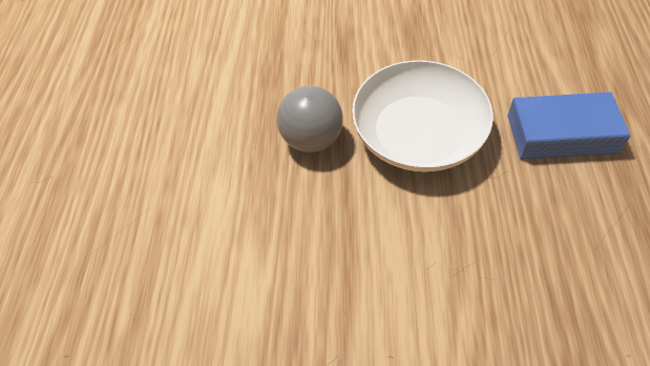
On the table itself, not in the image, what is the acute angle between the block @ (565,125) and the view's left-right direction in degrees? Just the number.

2

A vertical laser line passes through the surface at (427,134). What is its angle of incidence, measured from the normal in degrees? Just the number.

0

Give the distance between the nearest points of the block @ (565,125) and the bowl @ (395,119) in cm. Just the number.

1.7

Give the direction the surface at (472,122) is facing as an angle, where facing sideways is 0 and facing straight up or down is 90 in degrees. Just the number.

51

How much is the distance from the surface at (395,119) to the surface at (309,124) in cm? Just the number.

6.5

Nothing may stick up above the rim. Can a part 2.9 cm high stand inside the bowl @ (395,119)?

no

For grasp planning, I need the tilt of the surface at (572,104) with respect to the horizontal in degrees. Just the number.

0

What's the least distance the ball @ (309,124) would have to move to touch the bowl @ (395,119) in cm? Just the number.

0.6

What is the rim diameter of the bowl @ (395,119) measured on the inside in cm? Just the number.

8.1

